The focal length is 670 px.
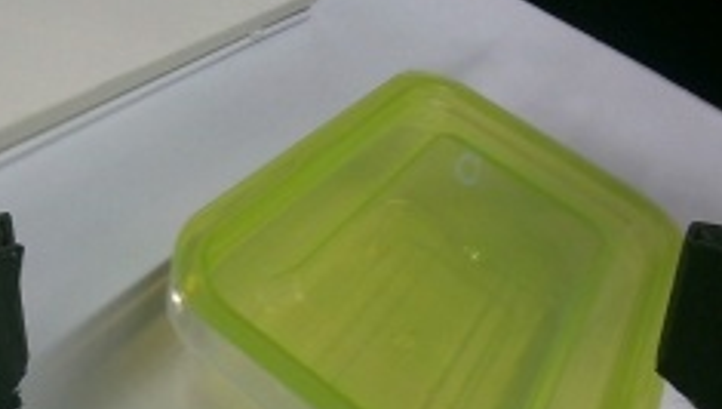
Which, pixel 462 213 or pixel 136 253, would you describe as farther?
pixel 462 213

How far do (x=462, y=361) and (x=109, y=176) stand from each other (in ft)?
0.434

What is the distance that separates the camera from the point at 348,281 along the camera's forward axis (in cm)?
22.6

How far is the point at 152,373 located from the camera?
17.4cm

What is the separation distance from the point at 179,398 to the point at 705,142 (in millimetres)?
360

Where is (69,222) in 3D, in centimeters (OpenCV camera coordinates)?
(-9.1, 0.6, 19.8)

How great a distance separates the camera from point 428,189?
0.267m

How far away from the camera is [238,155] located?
0.253 m

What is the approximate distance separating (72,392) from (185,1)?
18.8cm

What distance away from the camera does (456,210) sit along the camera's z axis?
26.8 centimetres

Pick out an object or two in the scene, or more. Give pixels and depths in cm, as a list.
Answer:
- container (428,299): 23.4 cm

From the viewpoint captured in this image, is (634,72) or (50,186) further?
(634,72)

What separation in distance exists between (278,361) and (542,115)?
0.266 meters

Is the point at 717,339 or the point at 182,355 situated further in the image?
the point at 182,355

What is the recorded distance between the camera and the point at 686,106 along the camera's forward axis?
44.7cm

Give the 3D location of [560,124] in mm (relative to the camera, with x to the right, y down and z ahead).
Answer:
(104, -42, 368)

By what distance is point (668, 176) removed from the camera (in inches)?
14.49

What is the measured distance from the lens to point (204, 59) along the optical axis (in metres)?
0.282
